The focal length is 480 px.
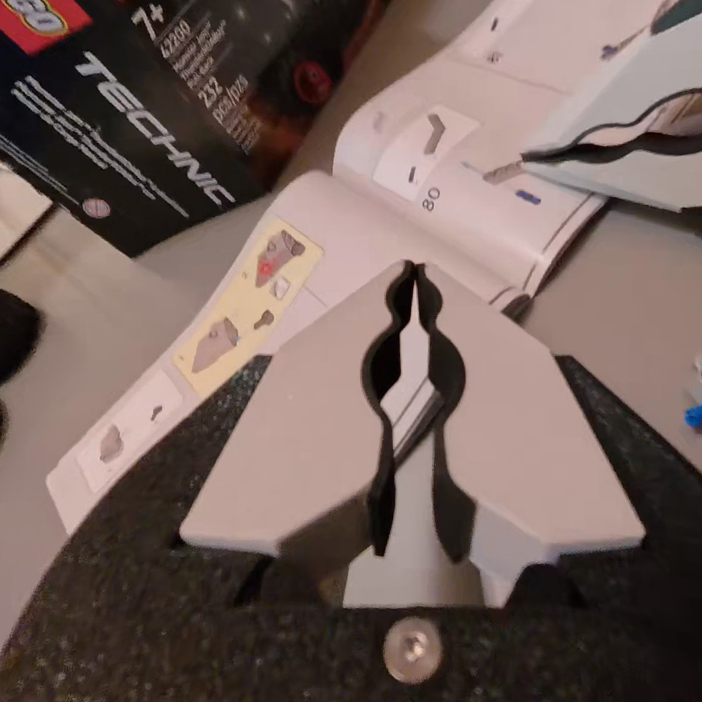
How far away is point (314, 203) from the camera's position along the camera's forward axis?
224 millimetres

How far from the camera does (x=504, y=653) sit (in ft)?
0.165

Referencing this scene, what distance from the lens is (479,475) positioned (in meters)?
0.072

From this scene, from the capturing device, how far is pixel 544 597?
0.187 feet

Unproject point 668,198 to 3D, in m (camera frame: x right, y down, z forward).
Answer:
(0.109, -0.052, 0.148)

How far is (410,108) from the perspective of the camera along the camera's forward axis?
0.225 meters

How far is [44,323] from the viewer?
30.1 cm

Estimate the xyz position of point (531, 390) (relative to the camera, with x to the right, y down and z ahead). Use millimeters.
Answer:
(34, 7, 85)

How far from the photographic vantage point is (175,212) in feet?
0.882

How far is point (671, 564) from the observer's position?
0.192ft

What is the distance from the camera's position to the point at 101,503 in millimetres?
76

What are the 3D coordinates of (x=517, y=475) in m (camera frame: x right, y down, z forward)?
(0.026, 0.019, 0.072)
